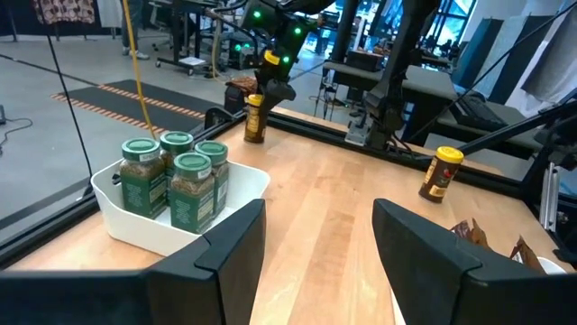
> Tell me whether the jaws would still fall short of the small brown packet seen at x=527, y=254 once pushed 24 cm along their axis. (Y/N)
N.
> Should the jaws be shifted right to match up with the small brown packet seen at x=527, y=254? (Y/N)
Y.
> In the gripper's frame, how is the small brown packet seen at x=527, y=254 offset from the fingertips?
23.4 cm to the right, 13.2 cm down and 15.4 cm forward.
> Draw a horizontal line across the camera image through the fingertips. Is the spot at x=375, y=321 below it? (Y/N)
Y.
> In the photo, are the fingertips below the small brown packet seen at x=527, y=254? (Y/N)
N.
